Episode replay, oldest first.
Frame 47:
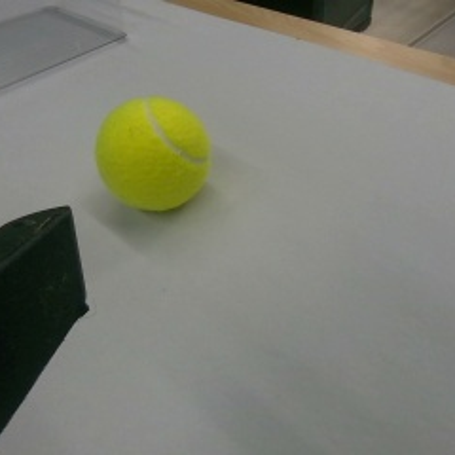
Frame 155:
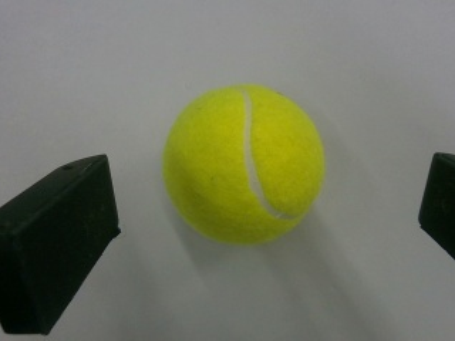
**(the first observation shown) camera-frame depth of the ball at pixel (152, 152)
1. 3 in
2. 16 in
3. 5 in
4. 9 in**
4.

